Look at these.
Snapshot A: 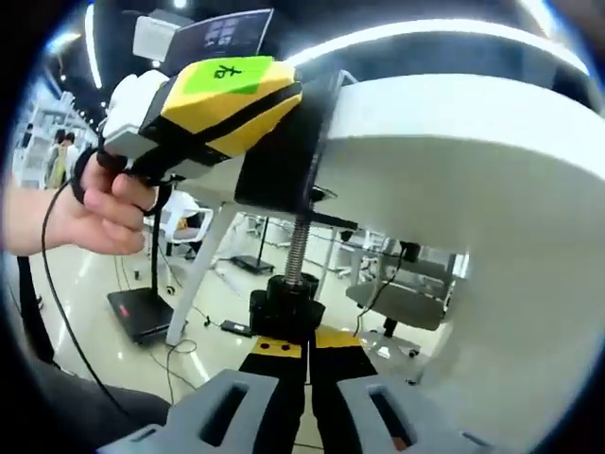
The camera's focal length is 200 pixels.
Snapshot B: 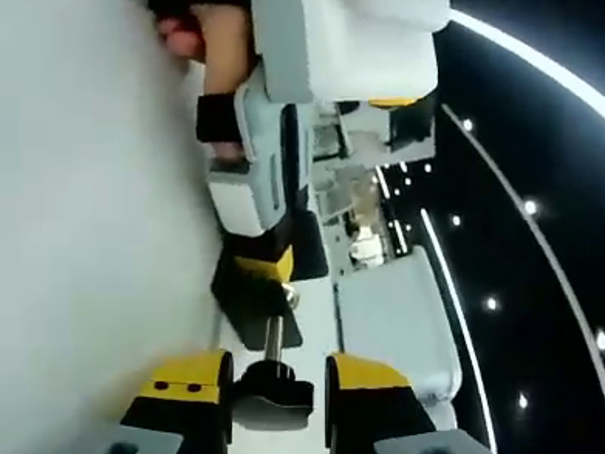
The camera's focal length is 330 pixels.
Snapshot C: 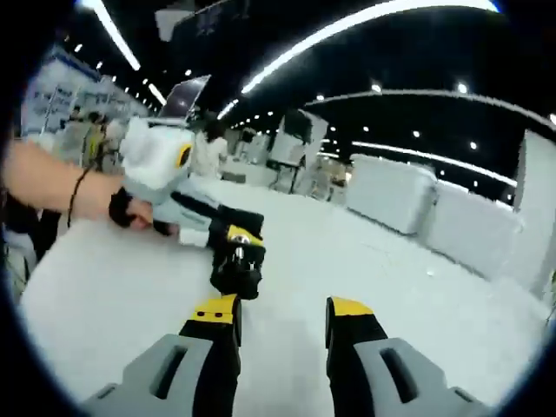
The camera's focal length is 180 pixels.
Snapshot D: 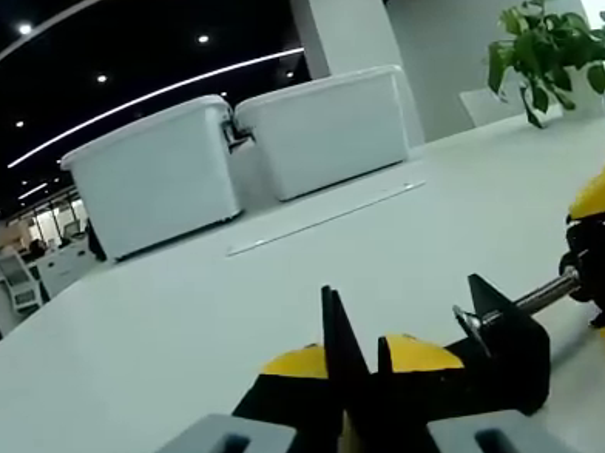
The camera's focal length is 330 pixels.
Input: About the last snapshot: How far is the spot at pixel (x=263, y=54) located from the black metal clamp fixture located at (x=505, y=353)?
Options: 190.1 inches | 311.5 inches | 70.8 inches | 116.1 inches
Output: 190.1 inches
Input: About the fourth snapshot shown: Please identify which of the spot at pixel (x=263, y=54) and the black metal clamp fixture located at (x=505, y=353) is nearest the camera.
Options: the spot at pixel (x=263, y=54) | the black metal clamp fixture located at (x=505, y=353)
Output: the black metal clamp fixture located at (x=505, y=353)
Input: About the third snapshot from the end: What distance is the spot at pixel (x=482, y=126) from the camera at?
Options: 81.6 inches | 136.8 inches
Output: 136.8 inches
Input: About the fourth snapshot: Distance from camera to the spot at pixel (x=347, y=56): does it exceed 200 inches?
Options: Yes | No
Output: No
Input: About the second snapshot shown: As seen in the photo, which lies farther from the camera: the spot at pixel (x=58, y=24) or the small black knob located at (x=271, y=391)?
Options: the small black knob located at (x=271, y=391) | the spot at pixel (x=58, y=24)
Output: the small black knob located at (x=271, y=391)
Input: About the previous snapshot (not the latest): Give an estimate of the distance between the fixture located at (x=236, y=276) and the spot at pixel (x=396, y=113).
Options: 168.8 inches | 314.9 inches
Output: 168.8 inches
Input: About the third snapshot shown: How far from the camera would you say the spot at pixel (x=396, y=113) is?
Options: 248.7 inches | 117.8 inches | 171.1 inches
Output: 117.8 inches
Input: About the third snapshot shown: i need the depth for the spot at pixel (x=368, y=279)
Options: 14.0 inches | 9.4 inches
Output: 9.4 inches
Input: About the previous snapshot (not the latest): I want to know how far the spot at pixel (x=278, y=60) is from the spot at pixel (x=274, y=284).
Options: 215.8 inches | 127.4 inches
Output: 127.4 inches
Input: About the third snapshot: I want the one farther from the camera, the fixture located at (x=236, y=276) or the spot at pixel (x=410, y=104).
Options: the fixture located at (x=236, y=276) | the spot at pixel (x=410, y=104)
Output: the spot at pixel (x=410, y=104)
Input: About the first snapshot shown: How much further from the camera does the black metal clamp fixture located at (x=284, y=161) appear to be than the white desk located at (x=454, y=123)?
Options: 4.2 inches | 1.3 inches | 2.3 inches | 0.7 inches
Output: 1.3 inches
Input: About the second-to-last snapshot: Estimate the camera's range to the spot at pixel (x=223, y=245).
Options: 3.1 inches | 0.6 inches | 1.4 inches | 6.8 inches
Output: 6.8 inches
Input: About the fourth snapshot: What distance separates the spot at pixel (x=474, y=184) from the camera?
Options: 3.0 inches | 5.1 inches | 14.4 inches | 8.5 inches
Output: 14.4 inches
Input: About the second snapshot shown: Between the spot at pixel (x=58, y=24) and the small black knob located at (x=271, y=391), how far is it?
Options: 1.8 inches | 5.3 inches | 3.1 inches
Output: 5.3 inches
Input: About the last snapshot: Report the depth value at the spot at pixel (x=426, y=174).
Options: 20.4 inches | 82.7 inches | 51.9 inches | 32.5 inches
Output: 20.4 inches
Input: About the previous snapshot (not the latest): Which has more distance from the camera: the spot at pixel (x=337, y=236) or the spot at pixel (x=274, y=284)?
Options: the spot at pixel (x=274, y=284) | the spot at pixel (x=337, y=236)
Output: the spot at pixel (x=337, y=236)
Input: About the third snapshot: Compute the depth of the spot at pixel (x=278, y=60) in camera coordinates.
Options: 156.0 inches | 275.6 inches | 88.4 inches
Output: 88.4 inches
